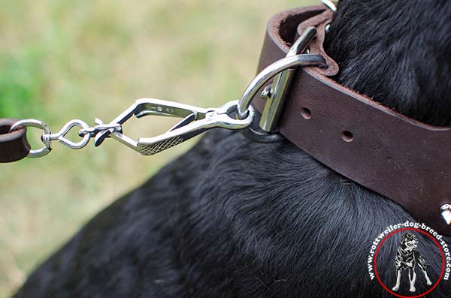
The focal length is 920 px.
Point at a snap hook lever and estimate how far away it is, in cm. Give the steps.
Location: (180, 130)
Edge pixels: (95, 136), (253, 113)
Apparent size = √((253 - 95)² + (136 - 113)²) = 160 px
Actual size ≈ 7.0 cm
Distance = focal length × actual size / apparent size = 920 × 7.0 / 160 = 40.2 cm
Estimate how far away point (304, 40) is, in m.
0.400
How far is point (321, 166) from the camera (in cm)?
40.7
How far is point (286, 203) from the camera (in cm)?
41.0
